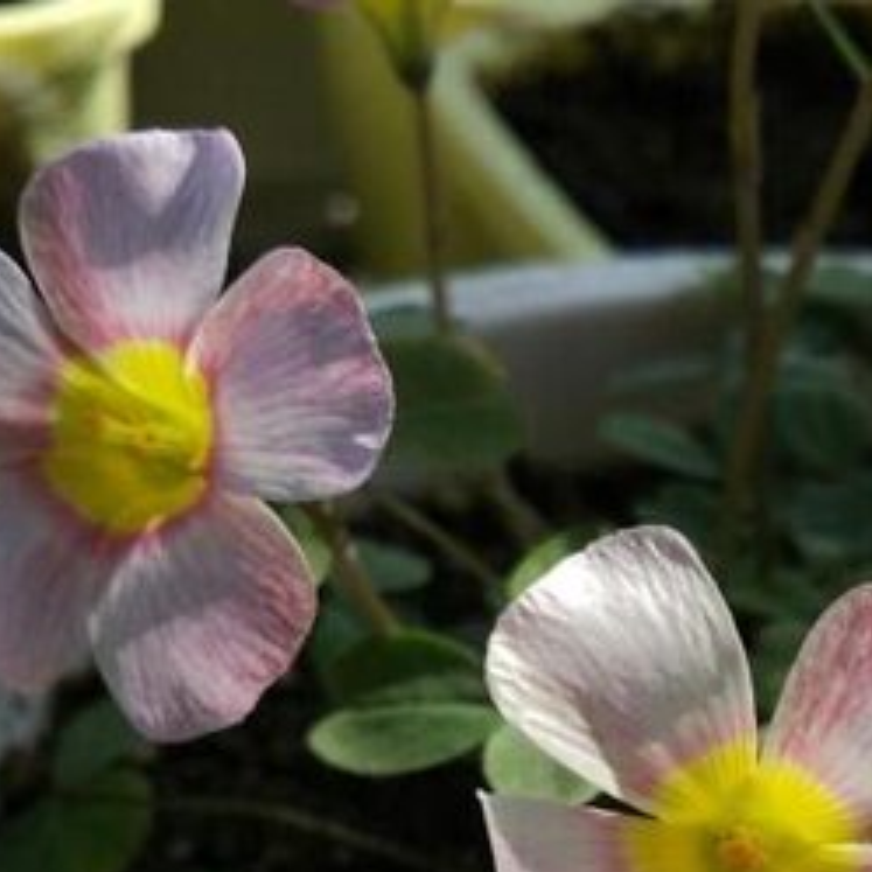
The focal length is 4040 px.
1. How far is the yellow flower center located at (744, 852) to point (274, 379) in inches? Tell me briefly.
About 1.4 inches apart.
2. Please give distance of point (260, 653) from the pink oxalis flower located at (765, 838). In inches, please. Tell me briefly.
roughly 1.1 inches
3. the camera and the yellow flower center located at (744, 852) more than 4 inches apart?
yep
